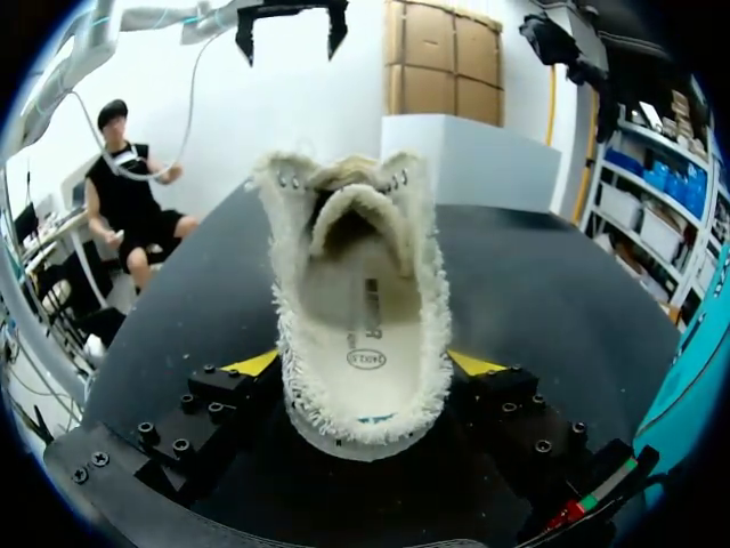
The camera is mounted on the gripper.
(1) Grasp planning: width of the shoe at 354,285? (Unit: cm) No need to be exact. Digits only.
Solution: 7
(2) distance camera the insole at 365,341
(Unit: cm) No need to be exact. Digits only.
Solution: 11
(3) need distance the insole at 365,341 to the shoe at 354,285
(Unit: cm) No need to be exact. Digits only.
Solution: 4
